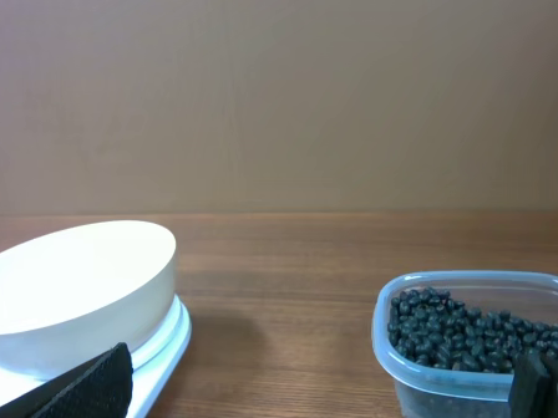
<question>Where would you grab the white scale at (4,385), its right or left side, to pull it out toward the nearest side edge of the image?</question>
<answer>left</answer>
<question>If this photo were rotated 180 degrees, would the white bowl at (67,296) end up right of centre?</question>
<answer>yes</answer>
